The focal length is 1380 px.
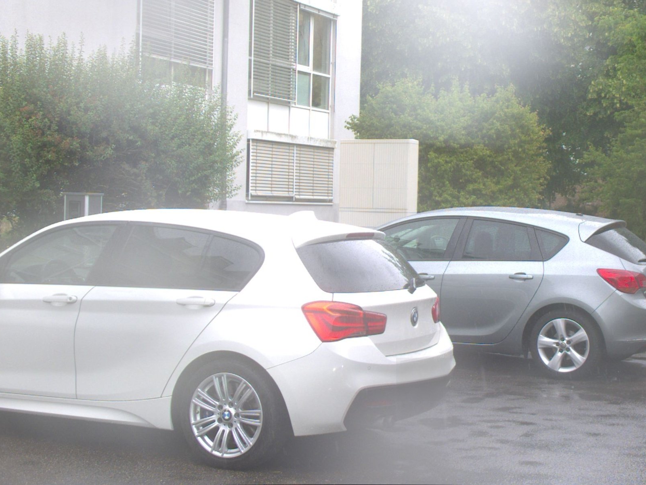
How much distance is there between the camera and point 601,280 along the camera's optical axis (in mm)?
12058

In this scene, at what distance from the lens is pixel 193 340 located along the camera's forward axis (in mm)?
7805

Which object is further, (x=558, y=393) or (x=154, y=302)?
(x=558, y=393)

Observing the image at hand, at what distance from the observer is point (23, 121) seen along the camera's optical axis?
599 inches

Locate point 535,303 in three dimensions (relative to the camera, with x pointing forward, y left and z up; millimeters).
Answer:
(12266, -1888, -538)

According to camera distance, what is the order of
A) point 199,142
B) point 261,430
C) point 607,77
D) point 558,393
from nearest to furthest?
point 261,430, point 558,393, point 199,142, point 607,77

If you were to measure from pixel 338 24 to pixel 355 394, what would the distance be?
25.7 meters

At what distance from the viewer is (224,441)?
7.73 metres

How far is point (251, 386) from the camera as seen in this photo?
7642mm

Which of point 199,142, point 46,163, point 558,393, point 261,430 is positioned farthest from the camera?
point 199,142

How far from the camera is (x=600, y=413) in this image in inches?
407

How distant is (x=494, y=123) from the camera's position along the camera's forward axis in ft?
90.6

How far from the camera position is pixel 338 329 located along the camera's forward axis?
25.1 feet

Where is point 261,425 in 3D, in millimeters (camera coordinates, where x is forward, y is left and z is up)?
(7668, 340, -1007)

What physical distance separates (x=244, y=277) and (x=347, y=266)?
23.3 inches

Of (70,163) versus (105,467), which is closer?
(105,467)

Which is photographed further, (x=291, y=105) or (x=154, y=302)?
(x=291, y=105)

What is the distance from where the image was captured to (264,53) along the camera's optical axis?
28459mm

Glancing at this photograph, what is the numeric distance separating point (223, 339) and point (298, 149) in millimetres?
22616

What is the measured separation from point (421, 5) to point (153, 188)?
2734 centimetres

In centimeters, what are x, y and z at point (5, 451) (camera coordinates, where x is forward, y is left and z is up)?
(828, 189, -124)

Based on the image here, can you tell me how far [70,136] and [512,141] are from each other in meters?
13.8

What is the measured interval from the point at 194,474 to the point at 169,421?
0.37 metres
